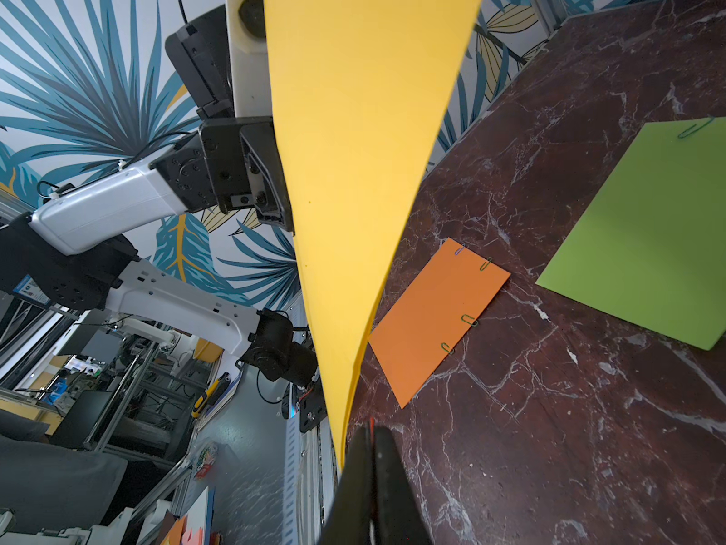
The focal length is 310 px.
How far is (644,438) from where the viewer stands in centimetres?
21.9

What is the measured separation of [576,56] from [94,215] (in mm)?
712

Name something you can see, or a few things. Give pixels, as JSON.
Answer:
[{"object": "thin red clip", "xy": [371, 427]}]

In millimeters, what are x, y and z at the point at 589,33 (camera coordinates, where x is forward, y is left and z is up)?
(494, -378, 370)

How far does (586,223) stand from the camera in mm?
335

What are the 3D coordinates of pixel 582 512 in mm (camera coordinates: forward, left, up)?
(226, -164, -166)

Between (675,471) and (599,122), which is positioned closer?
(675,471)

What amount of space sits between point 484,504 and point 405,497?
0.905ft

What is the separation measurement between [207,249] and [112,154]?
25.0 centimetres

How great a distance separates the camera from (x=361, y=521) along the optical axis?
62 millimetres

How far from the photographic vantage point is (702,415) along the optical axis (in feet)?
0.670

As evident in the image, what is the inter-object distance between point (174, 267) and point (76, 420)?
1.935 m

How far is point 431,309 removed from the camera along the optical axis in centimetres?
44.5

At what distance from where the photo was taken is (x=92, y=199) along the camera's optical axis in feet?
1.064

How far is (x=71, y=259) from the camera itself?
370 millimetres

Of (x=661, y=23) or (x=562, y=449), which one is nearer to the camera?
(x=562, y=449)

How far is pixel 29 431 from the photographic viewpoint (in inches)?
39.91

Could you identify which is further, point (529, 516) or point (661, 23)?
point (661, 23)
